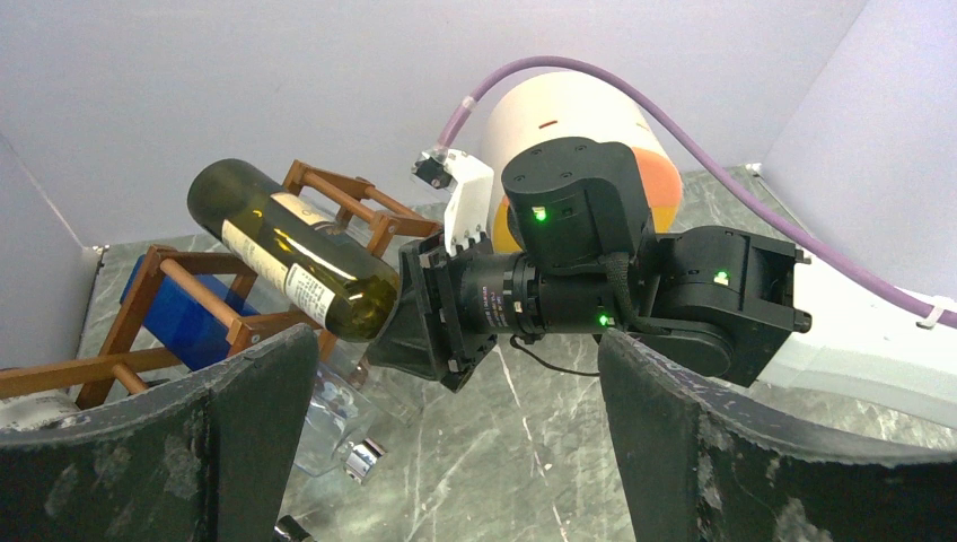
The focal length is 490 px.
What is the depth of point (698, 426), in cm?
8.4
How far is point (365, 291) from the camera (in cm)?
38.6
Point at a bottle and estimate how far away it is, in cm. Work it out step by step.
Position in the image: (290, 243)
Endpoints: (267, 279), (321, 213)
Apparent size = √((321 - 267)² + (279 - 213)²) = 85 px
Actual size ≈ 7.4 cm
Distance = focal length · actual size / apparent size = 490 · 7.4 / 85 = 42.7 cm
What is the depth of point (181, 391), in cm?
8.7
